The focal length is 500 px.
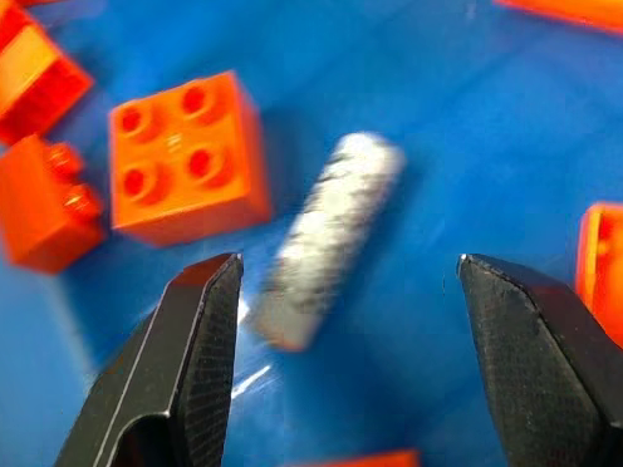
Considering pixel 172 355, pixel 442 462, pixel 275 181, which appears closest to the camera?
pixel 172 355

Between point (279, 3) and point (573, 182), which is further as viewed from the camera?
point (279, 3)

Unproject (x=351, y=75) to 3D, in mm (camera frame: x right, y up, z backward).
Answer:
(11, 44, -140)

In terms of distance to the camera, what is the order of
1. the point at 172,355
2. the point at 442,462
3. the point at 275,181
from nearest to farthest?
the point at 172,355 → the point at 442,462 → the point at 275,181

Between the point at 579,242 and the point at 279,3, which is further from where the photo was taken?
the point at 279,3

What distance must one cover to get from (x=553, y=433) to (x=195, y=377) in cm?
5.0

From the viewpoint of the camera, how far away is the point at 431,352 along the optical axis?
0.361 ft

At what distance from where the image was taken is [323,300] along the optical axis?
0.369 ft

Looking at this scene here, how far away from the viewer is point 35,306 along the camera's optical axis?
5.23 inches

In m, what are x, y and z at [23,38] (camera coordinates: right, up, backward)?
(-0.092, 0.062, -0.150)

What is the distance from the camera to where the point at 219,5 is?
0.16m

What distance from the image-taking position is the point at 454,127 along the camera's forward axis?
5.01 inches

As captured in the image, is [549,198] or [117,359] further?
[549,198]

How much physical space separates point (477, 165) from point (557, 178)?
0.058ft

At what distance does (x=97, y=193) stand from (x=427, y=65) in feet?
0.33

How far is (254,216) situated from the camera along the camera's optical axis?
4.84 inches

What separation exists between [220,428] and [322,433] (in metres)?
0.04

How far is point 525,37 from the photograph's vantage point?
0.13m

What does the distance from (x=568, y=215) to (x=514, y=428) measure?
55 millimetres

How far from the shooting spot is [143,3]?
0.17m

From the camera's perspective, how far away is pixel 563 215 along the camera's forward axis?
0.12 metres

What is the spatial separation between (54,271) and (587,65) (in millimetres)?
150

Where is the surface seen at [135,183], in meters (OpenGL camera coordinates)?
(-0.044, 0.012, -0.120)
